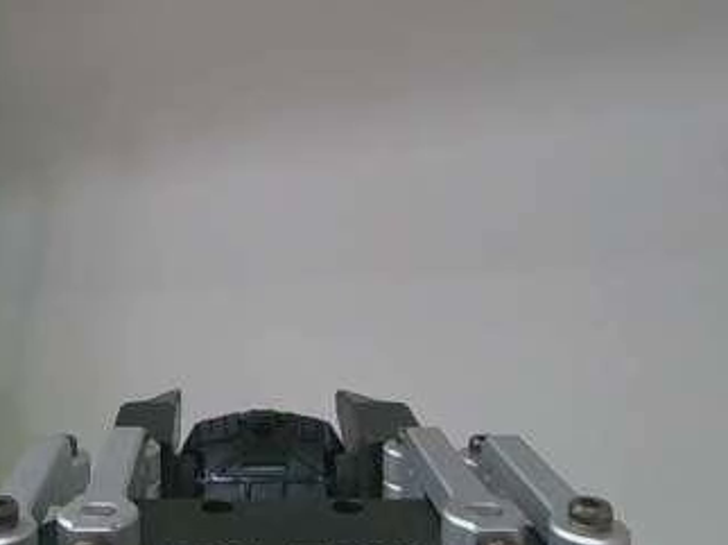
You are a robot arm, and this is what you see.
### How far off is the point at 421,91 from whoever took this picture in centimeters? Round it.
It's about 33 centimeters away.

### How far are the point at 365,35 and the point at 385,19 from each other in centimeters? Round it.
Just about 1 centimeter.

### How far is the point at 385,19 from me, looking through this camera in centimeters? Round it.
About 34 centimeters from the camera.

